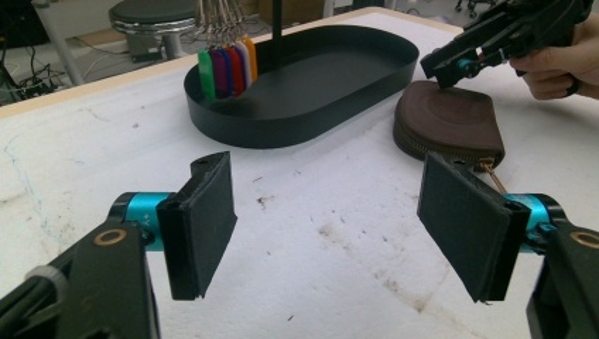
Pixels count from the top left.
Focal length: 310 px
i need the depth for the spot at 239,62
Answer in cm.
roughly 27.7 cm
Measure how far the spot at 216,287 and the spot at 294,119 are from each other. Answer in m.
roughly 0.141 m
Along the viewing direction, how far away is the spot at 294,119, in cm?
roughly 25.3 cm
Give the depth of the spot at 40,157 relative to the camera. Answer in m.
roughly 0.248 m
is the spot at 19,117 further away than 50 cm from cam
no
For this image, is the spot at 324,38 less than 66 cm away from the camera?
yes
